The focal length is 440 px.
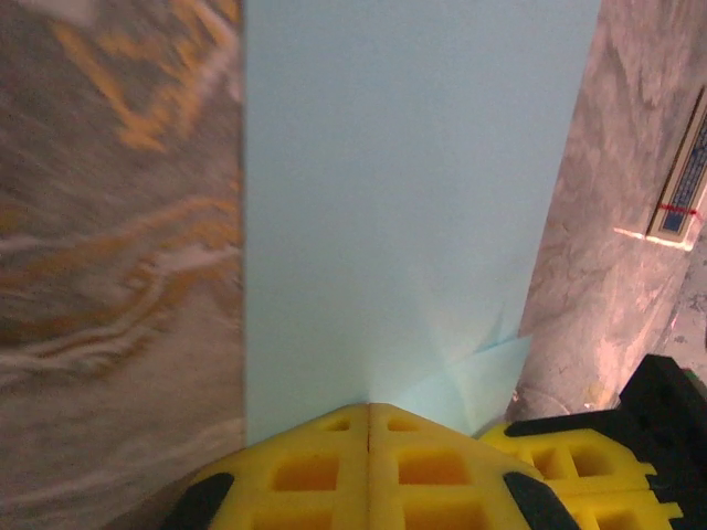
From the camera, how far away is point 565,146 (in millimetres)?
127

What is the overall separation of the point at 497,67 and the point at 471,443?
73 mm

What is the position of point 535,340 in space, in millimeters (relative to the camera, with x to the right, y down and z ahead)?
(67, 29, 165)

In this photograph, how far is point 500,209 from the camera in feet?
0.359

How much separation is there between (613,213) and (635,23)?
0.260 ft

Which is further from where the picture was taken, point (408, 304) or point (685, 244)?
point (685, 244)

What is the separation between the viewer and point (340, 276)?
75 mm

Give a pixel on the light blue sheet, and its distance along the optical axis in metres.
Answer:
[409,199], 0.081 metres

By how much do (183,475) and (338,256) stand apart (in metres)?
0.041

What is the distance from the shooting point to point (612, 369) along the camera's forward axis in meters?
0.326

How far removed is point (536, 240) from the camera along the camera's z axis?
0.133 m

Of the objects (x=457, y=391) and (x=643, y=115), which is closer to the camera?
(x=457, y=391)

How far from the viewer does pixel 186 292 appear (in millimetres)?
55

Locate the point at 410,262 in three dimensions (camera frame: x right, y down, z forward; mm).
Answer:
(10, -1, 88)

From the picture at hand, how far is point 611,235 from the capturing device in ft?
0.650

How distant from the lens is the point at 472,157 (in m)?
0.092

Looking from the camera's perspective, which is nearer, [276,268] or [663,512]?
[276,268]

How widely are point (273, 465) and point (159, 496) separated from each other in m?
0.017
